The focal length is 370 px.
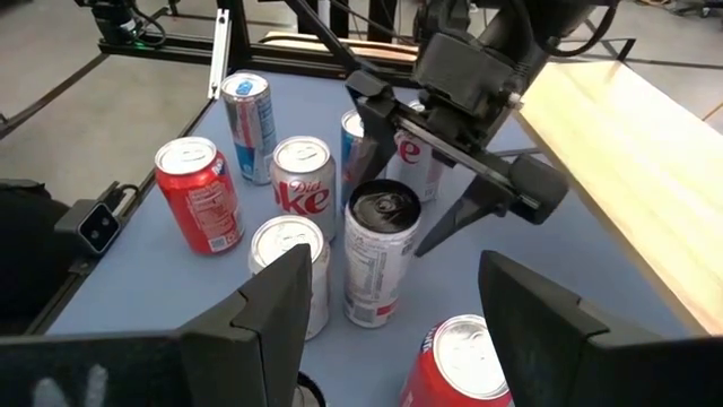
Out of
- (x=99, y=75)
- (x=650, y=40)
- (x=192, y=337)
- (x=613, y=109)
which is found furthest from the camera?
(x=650, y=40)

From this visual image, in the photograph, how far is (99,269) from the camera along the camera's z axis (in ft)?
1.286

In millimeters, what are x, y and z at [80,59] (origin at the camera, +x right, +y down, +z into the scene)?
(-1871, -955, 2358)

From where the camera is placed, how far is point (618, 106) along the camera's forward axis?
412 millimetres

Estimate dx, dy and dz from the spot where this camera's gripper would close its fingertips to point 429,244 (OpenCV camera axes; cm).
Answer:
(3.5, 1.0, 16.0)

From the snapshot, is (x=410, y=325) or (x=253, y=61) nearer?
(x=410, y=325)

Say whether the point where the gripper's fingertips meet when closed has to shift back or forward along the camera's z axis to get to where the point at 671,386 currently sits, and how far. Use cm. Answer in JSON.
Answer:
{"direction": "back", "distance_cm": 6.1}

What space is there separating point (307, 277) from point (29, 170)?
7.096ft

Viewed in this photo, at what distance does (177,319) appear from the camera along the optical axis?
1.180 feet

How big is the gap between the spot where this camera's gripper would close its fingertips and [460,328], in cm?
15.9

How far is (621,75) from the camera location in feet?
1.551

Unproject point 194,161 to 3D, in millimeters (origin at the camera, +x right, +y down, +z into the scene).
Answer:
(-163, -42, 343)

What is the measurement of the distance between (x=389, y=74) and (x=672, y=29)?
409.0 centimetres

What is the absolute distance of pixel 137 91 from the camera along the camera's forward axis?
2.168 m

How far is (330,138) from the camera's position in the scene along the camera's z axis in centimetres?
58.3

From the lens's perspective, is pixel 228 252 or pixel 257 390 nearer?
pixel 257 390

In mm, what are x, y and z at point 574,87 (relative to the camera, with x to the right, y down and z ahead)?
(250, -143, 439)

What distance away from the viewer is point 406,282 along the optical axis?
1.335 feet

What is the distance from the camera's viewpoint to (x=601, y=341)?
0.197 feet

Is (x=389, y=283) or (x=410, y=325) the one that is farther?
(x=410, y=325)

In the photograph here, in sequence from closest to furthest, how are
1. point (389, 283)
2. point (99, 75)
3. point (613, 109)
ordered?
point (389, 283) → point (613, 109) → point (99, 75)

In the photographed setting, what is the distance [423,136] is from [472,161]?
0.151 ft

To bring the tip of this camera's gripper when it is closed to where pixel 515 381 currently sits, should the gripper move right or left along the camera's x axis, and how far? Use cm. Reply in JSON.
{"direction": "right", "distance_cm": 2.4}

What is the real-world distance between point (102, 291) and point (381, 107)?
34.1cm

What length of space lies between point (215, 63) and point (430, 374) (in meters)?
0.621

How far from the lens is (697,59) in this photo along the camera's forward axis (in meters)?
2.890

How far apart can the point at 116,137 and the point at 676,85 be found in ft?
11.851
